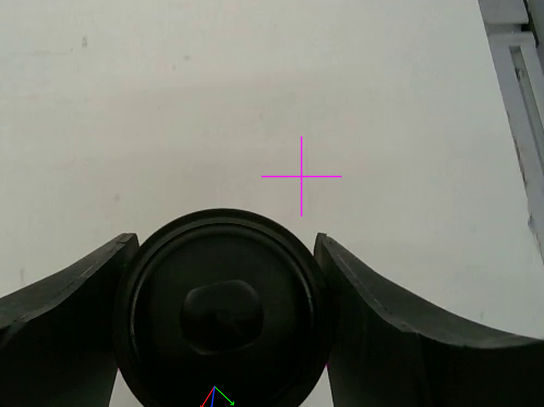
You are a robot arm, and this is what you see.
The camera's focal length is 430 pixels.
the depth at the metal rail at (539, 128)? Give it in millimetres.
287
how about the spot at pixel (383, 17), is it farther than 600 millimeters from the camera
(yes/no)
no
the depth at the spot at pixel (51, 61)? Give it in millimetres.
248
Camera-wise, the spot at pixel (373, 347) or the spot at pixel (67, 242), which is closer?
spot at pixel (373, 347)
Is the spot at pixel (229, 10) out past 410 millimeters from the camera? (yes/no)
no
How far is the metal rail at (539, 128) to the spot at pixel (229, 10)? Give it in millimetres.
215
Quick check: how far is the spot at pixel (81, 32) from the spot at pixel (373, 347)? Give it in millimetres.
256
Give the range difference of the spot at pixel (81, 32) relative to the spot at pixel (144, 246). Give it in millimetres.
138
